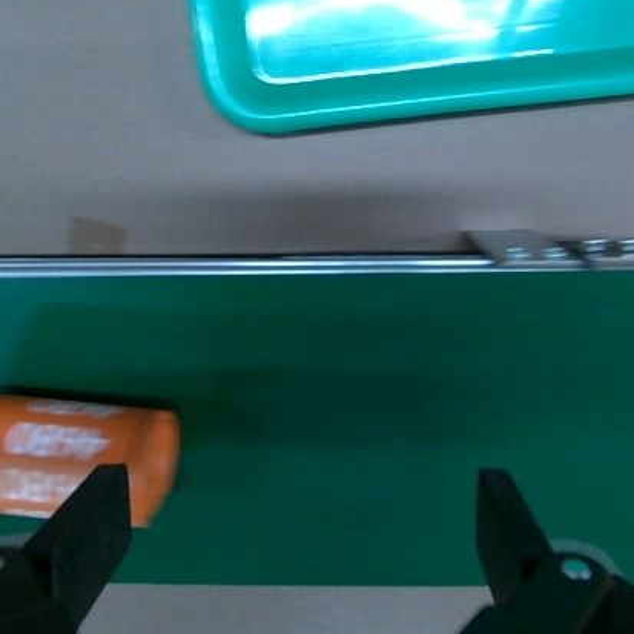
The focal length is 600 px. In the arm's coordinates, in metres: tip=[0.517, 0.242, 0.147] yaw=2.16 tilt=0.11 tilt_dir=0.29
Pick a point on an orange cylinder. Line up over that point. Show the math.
Orange cylinder: pixel (3, 453)
Going straight down, the gripper lands at: (325, 368)
Error right in the picture ≈ -0.121 m
Error up in the picture ≈ -0.023 m
Picture right, in the arm's axes = (cos(yaw), sin(yaw)) = (cos(2.16), sin(2.16)) = (-0.556, 0.831)
Picture up, in the arm's axes = (-sin(yaw), cos(yaw)) = (-0.831, -0.556)
Move = error right × picture right + error up × picture up = -0.121 × (-0.556, 0.831) + (-0.023) × (-0.831, -0.556) = (0.086, -0.088) m
New position = tip + move = (0.517, 0.242) + (0.086, -0.088) = (0.603, 0.154) m
Distance to move = √(0.086² + (-0.088)²) = 0.123 m
Lined up before moving (within 0.02 m)? 0.123 ≥ 0.02, so no
